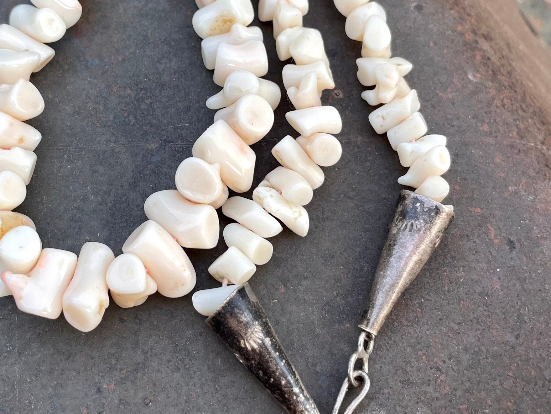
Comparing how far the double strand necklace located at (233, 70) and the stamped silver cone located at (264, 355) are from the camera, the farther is the double strand necklace.
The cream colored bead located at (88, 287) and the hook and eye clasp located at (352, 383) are 6.3 centimeters apart.
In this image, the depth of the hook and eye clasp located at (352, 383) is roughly 21.2 centimeters.
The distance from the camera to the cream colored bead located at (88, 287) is 21.5 centimeters.
